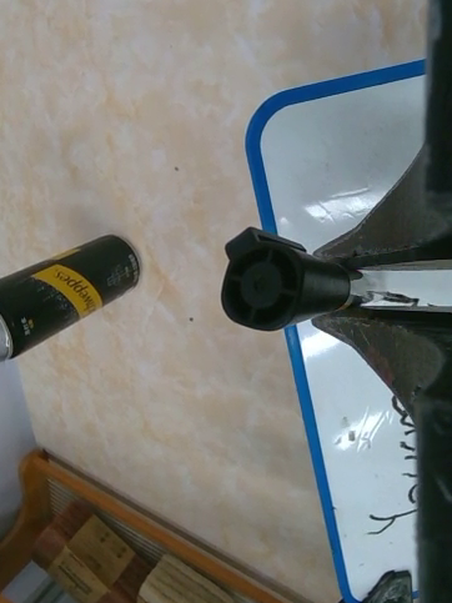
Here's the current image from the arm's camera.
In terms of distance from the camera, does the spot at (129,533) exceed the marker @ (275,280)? yes
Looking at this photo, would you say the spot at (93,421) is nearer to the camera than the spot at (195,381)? no
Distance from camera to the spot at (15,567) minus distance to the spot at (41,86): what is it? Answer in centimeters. 31 cm more distance.
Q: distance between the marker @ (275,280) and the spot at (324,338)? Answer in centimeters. Estimated: 16 cm.
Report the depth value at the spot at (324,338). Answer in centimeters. 23 cm from the camera.
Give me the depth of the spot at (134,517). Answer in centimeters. The spot at (134,517) sits about 63 cm away.
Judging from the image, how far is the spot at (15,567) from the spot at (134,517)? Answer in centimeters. About 24 cm, straight-line.
